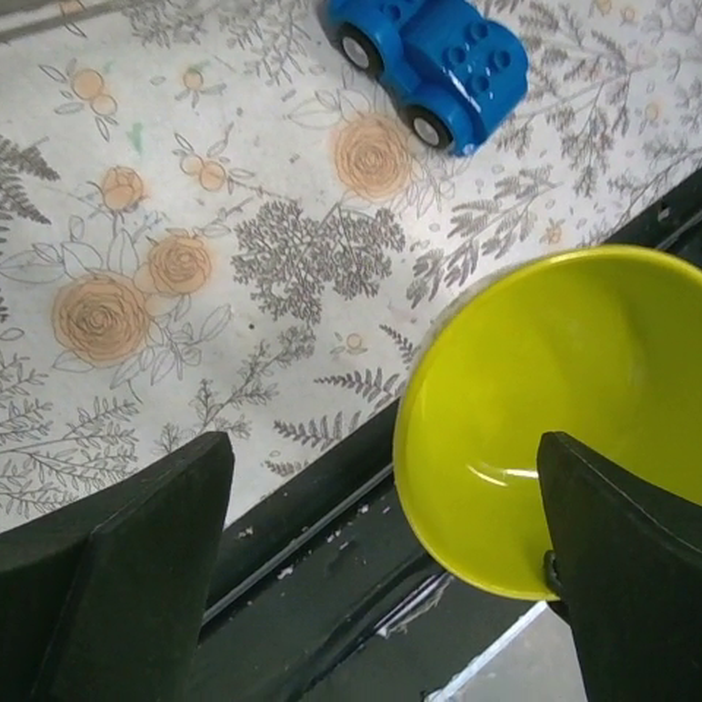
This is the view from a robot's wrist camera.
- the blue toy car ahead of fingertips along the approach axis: 7.7 inches
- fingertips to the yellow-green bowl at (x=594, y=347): 3.9 inches
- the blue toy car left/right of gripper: right
